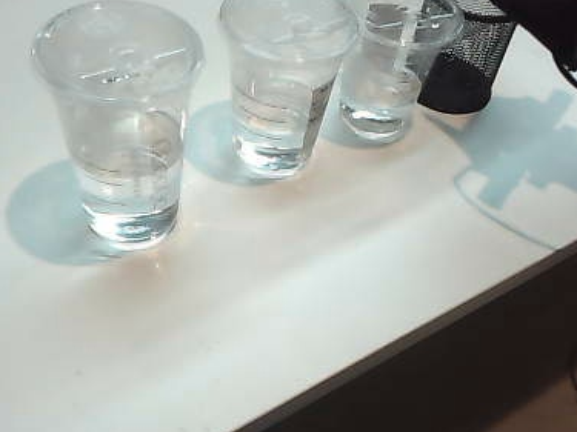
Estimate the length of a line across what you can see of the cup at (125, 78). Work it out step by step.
True size: about 15.5 cm
Edges: (99, 0), (174, 222)
Size in pixels = sqrt((174 - 99)^2 + (222 - 0)^2) = 234 px
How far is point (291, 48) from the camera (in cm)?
46.3
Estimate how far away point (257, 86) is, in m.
0.485
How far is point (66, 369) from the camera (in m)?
0.427
